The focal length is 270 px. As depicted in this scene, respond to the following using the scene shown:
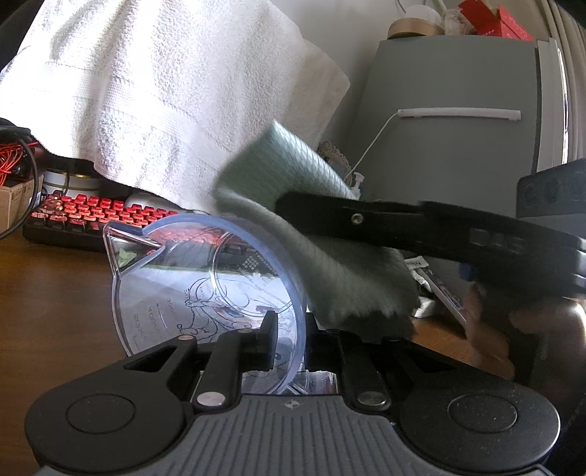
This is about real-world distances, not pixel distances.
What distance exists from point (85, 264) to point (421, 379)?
259mm

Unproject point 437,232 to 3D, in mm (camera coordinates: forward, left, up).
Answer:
(85, -50, 8)

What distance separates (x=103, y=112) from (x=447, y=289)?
58.9 cm

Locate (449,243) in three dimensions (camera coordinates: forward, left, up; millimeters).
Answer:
(84, -55, 4)

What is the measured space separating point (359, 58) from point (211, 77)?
57.2cm

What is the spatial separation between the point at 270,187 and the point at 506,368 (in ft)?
0.486

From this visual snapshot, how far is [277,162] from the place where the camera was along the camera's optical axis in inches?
4.26

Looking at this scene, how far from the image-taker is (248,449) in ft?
0.143

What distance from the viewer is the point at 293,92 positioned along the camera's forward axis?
44.9cm

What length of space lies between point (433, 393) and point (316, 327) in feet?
0.180

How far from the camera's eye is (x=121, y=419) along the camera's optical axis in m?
0.045

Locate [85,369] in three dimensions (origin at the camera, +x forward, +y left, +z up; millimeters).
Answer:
(97, 103, -57)

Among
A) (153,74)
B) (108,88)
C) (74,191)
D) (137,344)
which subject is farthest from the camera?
(74,191)

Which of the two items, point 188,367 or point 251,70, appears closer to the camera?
point 188,367

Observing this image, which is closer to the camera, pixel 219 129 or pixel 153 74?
pixel 153 74

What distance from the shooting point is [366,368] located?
0.072 metres

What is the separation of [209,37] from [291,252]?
0.408m

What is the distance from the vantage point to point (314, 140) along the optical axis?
0.543 metres

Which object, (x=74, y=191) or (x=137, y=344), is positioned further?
(x=74, y=191)

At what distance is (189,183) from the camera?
0.400 m

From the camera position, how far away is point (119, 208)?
0.959 ft

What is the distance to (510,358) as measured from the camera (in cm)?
9.8

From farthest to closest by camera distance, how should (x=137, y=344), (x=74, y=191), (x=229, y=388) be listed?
(x=74, y=191), (x=137, y=344), (x=229, y=388)
